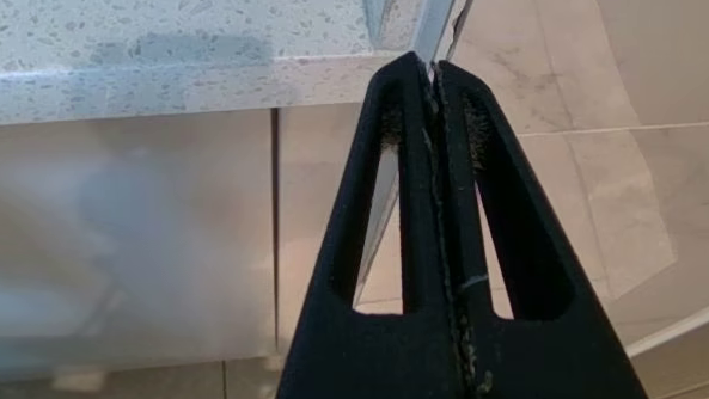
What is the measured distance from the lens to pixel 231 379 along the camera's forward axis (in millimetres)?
1166

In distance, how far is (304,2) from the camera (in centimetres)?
31.9

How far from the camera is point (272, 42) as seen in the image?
31.2cm

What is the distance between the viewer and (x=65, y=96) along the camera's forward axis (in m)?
0.309

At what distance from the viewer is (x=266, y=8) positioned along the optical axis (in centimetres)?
31.7

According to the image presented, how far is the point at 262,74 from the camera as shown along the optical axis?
314mm

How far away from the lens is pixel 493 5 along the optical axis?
0.257m

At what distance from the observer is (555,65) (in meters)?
0.302
